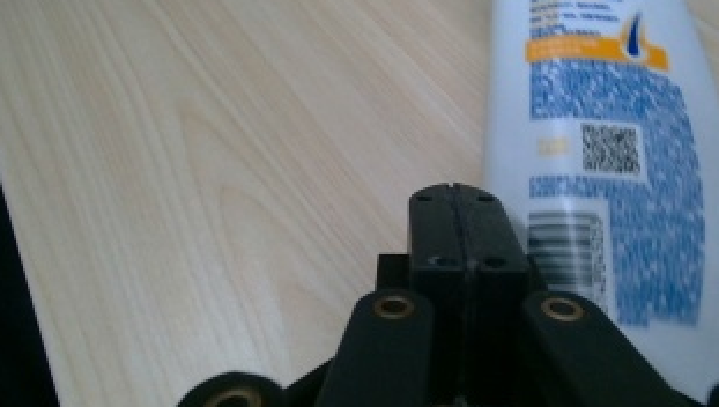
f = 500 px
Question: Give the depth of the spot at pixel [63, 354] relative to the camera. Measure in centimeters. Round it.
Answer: 16 cm

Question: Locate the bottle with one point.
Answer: [616, 153]

